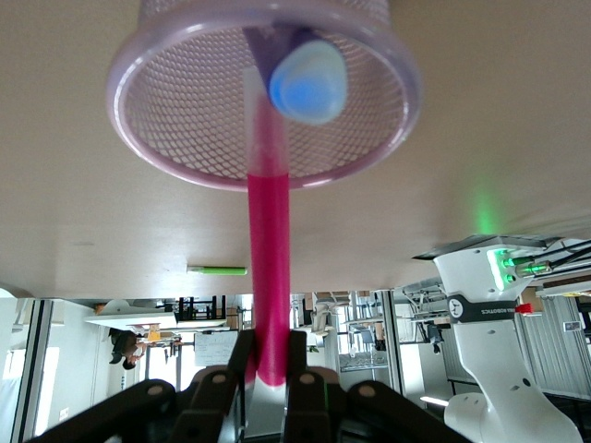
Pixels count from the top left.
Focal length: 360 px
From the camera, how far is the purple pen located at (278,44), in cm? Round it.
9 centimeters
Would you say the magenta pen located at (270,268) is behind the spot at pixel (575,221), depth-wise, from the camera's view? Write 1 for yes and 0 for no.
0
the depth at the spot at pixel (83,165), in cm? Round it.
32 centimeters
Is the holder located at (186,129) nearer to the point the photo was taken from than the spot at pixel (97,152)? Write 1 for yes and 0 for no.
1
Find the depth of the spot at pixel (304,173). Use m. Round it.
0.13 meters
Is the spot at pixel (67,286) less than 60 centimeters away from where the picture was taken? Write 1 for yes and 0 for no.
0
